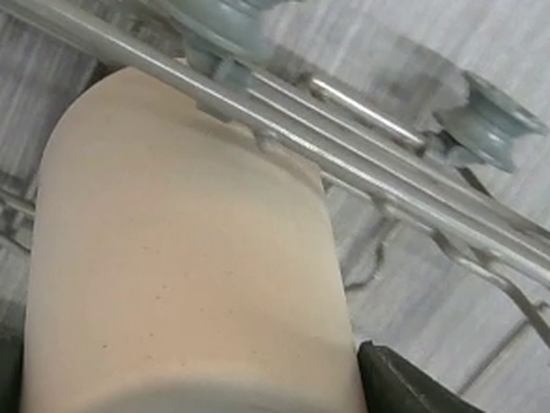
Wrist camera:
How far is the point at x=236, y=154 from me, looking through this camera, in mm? Roughly 147 millimetres.
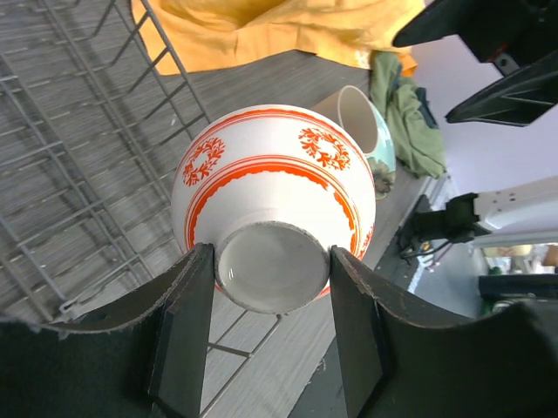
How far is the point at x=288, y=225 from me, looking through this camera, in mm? Roughly 132 millimetres.
